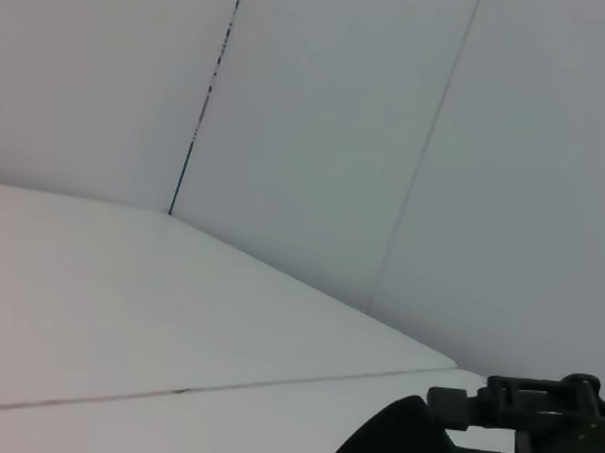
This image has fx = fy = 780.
point [209, 252] depth (from camera): 41.9 inches
depth reading for point [412, 9]: 40.7 inches
point [336, 328] compared to point [364, 273], nearer: Point [336, 328]
point [283, 46]/point [28, 261] closer to camera: Point [28, 261]
